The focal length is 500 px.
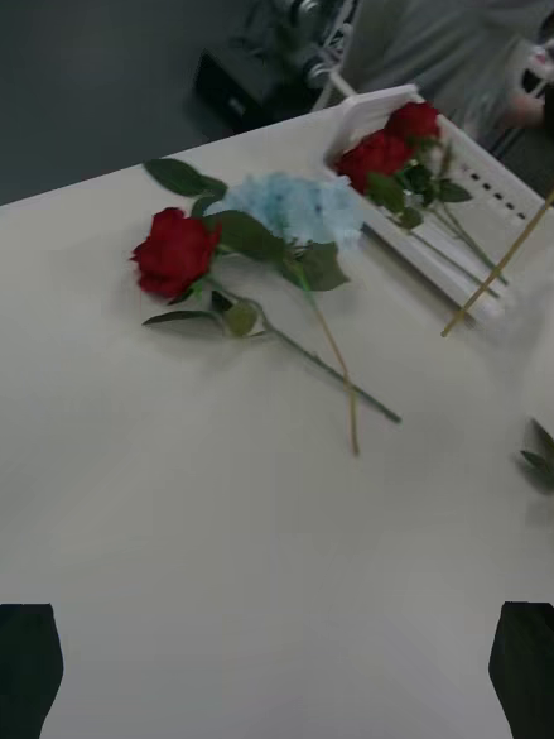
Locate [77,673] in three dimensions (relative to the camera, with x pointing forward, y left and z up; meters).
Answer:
(0.282, 0.115, -0.176)

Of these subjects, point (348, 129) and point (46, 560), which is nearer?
point (46, 560)

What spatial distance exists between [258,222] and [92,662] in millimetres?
384

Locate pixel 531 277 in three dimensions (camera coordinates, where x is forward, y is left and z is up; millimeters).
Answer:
(732, -380, 138)

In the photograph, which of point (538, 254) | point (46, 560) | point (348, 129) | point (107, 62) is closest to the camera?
point (46, 560)

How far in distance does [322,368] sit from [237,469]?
0.157 metres

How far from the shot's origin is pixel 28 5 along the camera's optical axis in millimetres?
2074

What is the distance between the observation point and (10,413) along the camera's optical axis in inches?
13.81

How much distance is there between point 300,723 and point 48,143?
1854 mm

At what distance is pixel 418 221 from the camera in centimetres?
68.0

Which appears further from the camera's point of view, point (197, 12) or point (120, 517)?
point (197, 12)

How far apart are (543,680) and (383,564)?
1.130ft

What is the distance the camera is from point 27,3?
6.847 ft

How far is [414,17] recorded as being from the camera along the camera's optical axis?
1094 mm

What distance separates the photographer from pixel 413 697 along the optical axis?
35.7 centimetres

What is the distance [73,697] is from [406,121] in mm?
799

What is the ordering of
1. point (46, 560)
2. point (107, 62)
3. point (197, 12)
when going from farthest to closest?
1. point (197, 12)
2. point (107, 62)
3. point (46, 560)

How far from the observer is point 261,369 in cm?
47.4

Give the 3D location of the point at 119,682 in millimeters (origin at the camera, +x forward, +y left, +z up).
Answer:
(288, 93, -185)

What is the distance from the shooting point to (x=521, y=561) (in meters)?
0.477

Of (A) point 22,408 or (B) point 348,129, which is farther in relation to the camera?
(B) point 348,129

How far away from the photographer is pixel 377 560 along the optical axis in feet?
1.343

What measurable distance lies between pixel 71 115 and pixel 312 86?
3.489 ft
